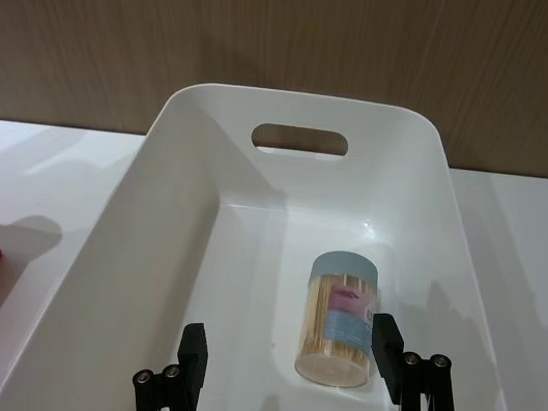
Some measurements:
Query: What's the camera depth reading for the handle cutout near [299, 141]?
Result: The handle cutout near [299, 141] sits about 43.7 cm away.
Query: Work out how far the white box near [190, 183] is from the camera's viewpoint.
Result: 33.6 cm or so.
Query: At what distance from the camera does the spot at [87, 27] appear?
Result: About 37.2 cm from the camera.
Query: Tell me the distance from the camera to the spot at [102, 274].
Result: Roughly 21.9 cm.
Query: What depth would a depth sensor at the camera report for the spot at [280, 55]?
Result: The spot at [280, 55] sits about 37.1 cm away.
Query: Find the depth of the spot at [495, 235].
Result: Maybe 37.6 cm.
